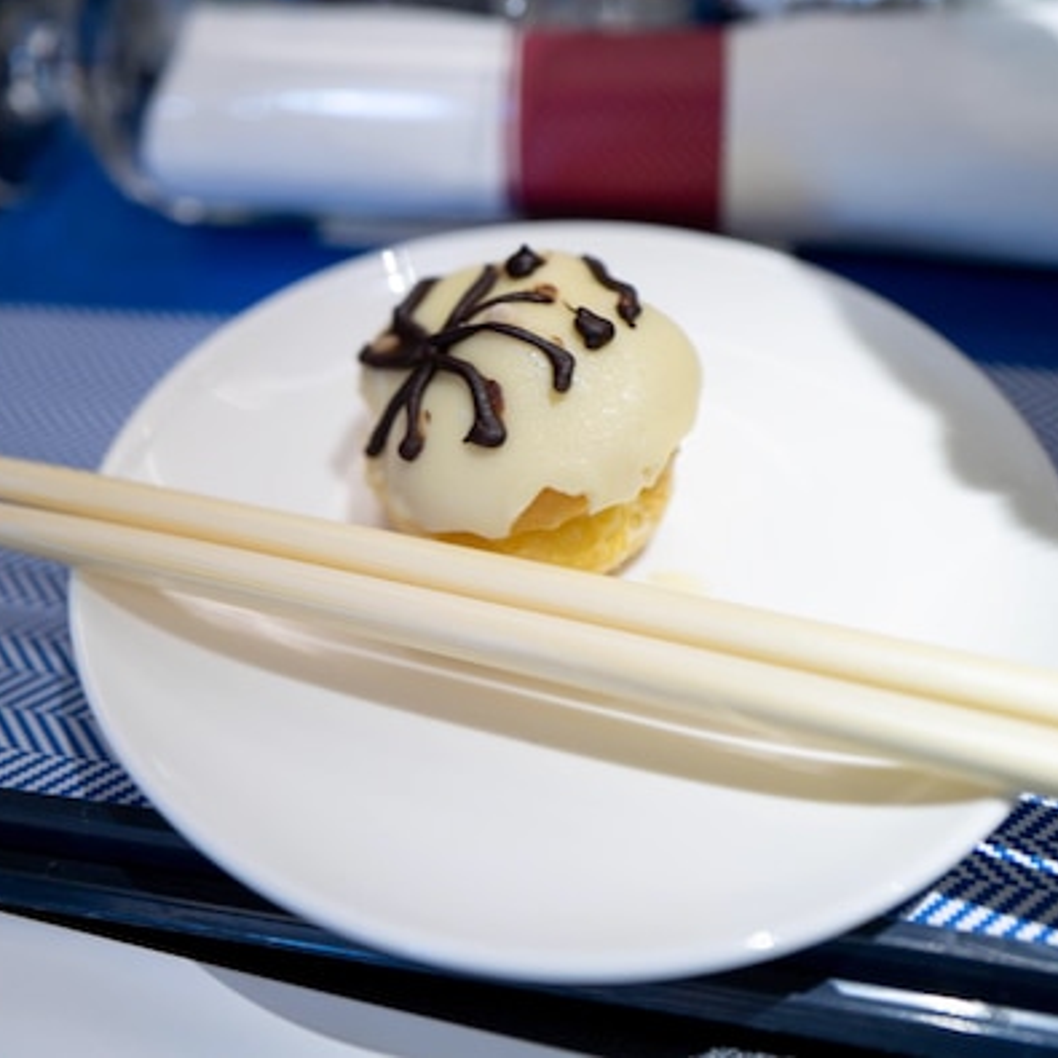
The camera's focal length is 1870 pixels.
would the red napkin band be more than 50mm across
(Y/N)
N

How far should the jaws open to grab the dessert, in mm? Roughly is fine. Just the number.
43

At what distance from the camera does the white ceramic plate appear, in mm? Roughly is fine. Just the number.
225

